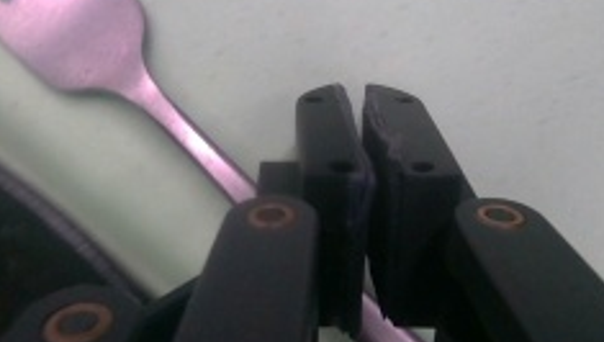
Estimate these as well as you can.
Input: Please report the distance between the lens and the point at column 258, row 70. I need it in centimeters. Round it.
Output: 11 cm
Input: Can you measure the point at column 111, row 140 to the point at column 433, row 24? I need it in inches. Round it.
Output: 3 in
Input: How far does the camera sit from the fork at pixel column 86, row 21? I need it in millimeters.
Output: 109 mm
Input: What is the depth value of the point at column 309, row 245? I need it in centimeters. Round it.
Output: 7 cm
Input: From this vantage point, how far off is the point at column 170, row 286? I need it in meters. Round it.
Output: 0.11 m
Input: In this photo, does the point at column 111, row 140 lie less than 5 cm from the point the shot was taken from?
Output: No
